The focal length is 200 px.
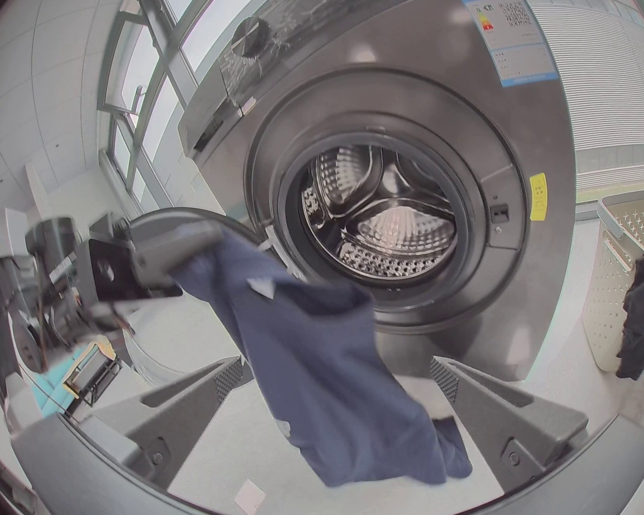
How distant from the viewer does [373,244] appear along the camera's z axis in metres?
0.615

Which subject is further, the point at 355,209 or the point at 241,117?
the point at 355,209

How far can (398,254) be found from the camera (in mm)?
562

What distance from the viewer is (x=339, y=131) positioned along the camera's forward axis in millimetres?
222

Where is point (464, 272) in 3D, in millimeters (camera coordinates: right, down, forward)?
(202, 22, 250)

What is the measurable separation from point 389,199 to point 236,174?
0.394m

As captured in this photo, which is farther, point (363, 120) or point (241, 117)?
point (241, 117)

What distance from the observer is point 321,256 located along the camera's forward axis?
0.448 meters

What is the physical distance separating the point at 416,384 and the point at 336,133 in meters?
0.615

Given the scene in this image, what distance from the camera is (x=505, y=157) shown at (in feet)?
0.483

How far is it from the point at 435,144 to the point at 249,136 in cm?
26.4

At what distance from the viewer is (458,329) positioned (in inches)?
12.20

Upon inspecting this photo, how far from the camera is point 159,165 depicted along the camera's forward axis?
1855 millimetres

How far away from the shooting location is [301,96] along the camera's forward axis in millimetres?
212

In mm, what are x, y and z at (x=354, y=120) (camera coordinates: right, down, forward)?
(37, -161, 208)

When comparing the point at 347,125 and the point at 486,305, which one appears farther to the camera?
the point at 486,305

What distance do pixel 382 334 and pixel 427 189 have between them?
370 millimetres
